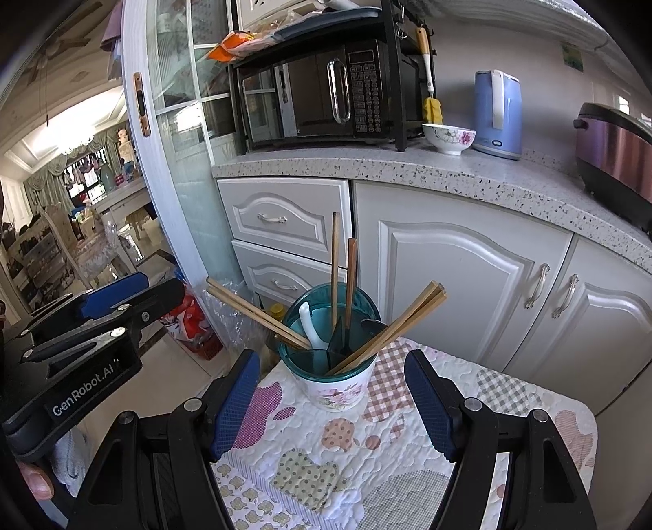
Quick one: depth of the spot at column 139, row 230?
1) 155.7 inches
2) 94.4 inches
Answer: 2)
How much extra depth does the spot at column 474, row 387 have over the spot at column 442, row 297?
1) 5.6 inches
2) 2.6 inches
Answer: 1)
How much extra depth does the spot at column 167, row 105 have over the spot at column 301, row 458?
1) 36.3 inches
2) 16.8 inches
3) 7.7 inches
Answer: 3)
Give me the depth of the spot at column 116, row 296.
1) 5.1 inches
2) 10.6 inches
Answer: 1)
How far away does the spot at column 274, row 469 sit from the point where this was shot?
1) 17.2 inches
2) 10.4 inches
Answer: 2)
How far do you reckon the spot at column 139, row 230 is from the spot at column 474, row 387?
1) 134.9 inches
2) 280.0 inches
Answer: 1)
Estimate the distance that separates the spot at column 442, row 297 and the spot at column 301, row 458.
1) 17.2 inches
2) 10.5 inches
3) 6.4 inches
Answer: 2)
